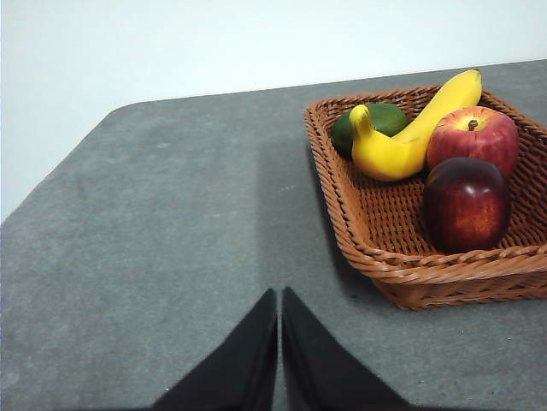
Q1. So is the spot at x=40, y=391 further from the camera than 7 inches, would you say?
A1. Yep

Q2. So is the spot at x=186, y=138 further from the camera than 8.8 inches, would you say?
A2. Yep

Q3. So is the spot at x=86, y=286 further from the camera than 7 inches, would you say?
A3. Yep

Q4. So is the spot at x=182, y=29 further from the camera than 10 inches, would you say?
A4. Yep

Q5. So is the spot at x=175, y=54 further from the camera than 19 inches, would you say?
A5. Yep

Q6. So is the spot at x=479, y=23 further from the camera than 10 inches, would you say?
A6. Yep

